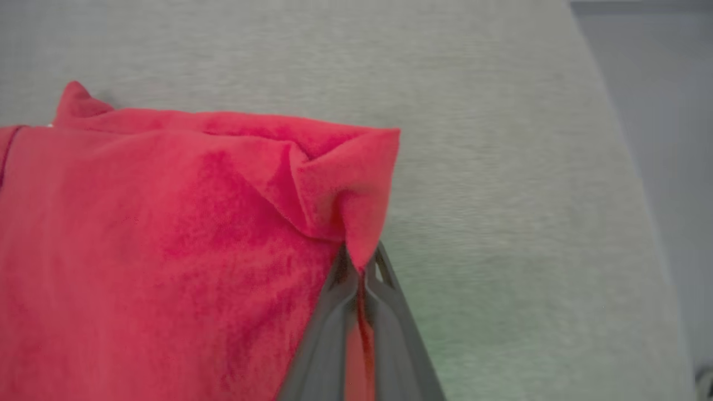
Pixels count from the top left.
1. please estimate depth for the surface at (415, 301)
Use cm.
Approximately 14.1 centimetres
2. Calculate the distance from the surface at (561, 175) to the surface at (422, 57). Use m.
Approximately 0.119 metres
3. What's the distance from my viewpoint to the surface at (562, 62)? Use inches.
Approximately 7.7 inches
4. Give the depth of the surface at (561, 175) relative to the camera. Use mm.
Approximately 167 millimetres
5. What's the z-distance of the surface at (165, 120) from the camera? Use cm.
Approximately 14.7 centimetres
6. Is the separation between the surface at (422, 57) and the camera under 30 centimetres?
Yes
